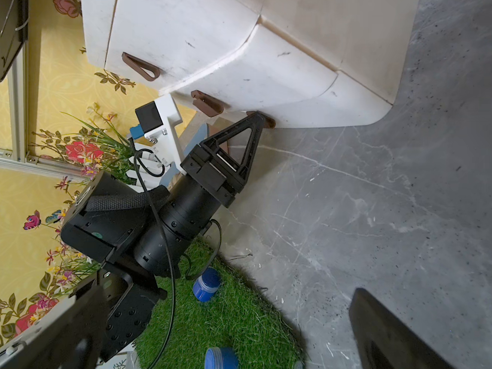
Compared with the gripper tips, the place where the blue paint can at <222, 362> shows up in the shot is lower.
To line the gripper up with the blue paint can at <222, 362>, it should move 0.1 inches to the left and 9.4 inches down.
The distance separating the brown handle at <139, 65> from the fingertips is 8.5 inches.
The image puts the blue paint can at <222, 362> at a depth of 11.4 inches.
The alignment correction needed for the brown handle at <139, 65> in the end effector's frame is 3.3 inches to the left and 2.0 inches up.
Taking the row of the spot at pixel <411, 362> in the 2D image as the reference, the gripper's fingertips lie above it.
